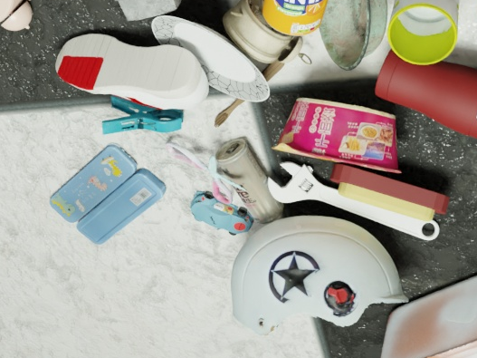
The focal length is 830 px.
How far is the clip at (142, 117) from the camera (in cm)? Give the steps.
Edge pixels: (102, 122), (183, 120)
Actual size across the line of sight: about 12.3 cm
Apparent size = sqrt((183 - 102)^2 + (122 - 120)^2) = 81 px
Depth = focal length * actual size / apparent size = 830 * 12.3 / 81 = 126.0 cm
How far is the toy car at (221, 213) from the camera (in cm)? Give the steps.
Edge pixels: (191, 200), (250, 228)
Actual size across the line of sight: about 10.7 cm
Apparent size = sqrt((250 - 191)^2 + (228 - 200)^2) = 65 px
Depth = focal length * actual size / apparent size = 830 * 10.7 / 65 = 136.6 cm
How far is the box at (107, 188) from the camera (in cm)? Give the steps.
Edge pixels: (80, 231), (149, 170)
Actual size across the line of sight: about 15.6 cm
Apparent size = sqrt((149 - 80)^2 + (231 - 170)^2) = 92 px
Depth = focal length * actual size / apparent size = 830 * 15.6 / 92 = 140.7 cm
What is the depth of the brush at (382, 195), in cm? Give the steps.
Edge pixels: (330, 176), (446, 212)
Actual size across the line of sight: about 17.7 cm
Apparent size = sqrt((446 - 330)^2 + (212 - 176)^2) = 121 px
Depth = focal length * actual size / apparent size = 830 * 17.7 / 121 = 121.4 cm
